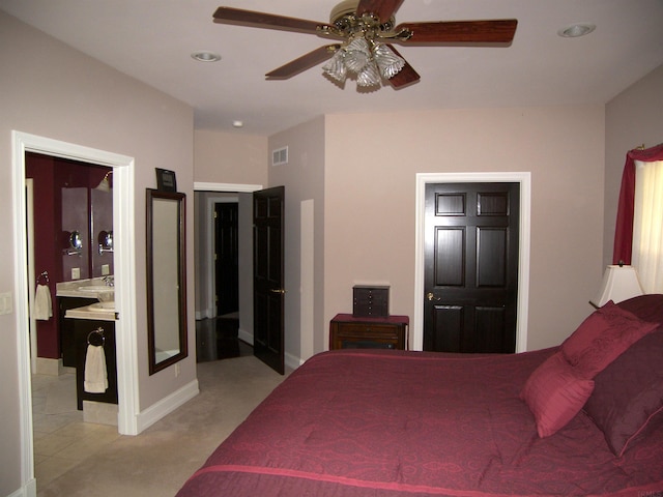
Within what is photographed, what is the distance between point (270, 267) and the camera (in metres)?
4.91

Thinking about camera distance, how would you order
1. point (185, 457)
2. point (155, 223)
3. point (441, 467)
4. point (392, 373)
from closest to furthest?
point (441, 467) < point (392, 373) < point (185, 457) < point (155, 223)

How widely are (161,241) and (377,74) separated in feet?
8.13

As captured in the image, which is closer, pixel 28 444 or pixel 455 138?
pixel 28 444

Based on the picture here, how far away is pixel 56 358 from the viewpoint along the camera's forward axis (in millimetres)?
4730

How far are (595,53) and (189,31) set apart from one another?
255 centimetres

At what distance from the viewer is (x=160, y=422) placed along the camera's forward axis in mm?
3645

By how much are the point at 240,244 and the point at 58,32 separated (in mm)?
3813

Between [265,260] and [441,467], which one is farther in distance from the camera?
[265,260]

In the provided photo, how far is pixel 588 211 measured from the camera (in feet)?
13.3

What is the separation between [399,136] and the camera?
14.2 ft

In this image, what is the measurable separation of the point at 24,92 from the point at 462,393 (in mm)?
2831

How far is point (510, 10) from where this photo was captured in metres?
2.33

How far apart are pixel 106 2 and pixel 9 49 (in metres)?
0.63

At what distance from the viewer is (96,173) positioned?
5.05m

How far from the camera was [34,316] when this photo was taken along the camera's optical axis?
4629mm

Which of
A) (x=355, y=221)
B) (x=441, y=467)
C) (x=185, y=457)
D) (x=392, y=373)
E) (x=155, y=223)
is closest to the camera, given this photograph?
(x=441, y=467)

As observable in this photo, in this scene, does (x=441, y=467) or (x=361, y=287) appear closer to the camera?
(x=441, y=467)

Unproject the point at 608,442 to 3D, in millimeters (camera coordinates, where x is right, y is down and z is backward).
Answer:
(1001, 701, -1609)

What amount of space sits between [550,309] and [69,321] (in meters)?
4.87

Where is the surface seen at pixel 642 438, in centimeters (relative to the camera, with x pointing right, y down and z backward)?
(108, 66, -155)

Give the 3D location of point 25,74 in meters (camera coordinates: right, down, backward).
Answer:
(-1.72, -0.98, -2.50)

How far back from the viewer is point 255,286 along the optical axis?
5.34 metres
